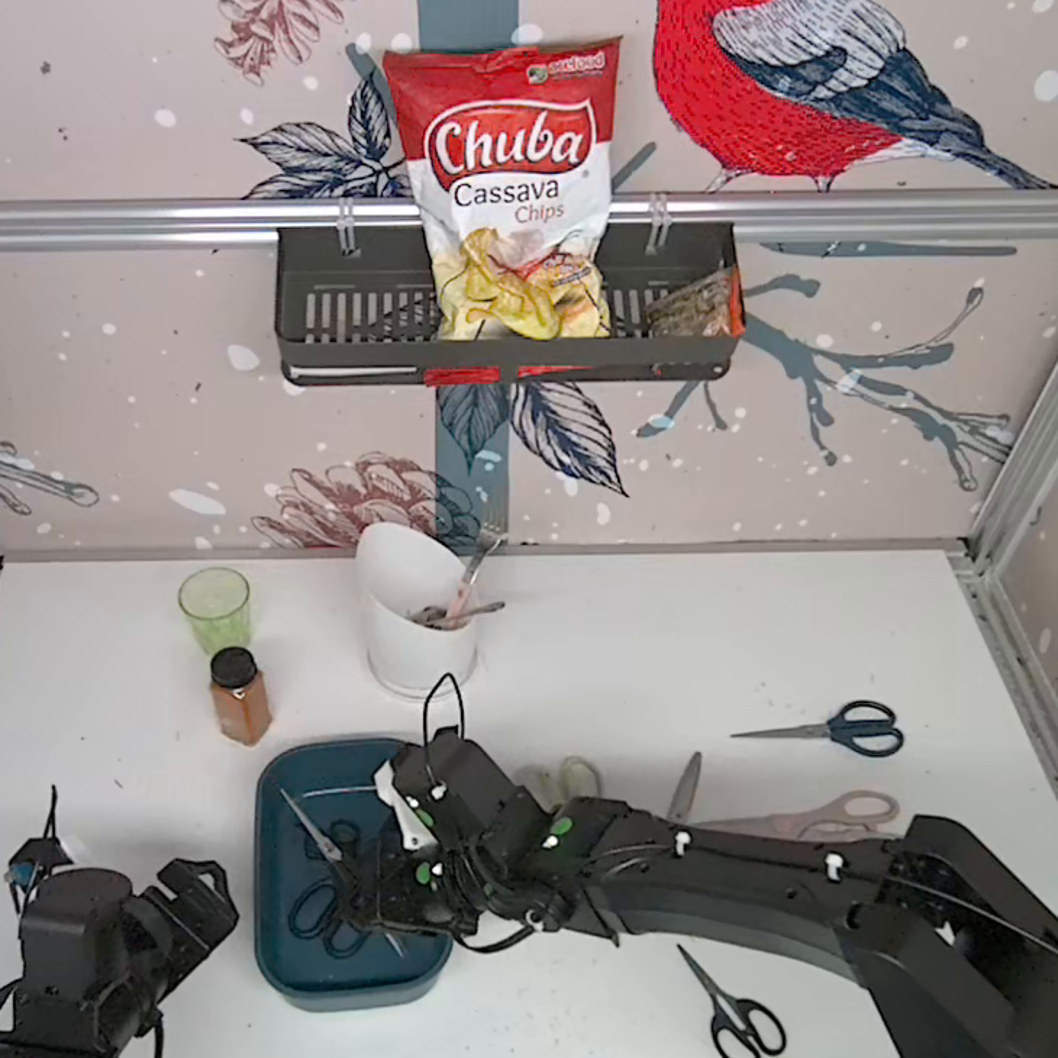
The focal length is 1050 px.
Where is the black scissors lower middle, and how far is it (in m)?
(350, 915), 0.845 m
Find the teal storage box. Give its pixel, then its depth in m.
(309, 796), 1.006 m
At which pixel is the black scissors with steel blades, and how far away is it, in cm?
(687, 790), 102.4 cm
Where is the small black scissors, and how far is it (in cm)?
(348, 909), 84.6 cm
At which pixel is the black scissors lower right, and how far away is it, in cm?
(744, 1029), 87.0 cm
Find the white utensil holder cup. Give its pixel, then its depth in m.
(415, 581), 1.071 m
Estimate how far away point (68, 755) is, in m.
1.07
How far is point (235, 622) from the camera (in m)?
1.07
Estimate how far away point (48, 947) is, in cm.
61.8
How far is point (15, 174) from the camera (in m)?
0.93
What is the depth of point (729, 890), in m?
0.57
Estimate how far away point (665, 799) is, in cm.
101.2
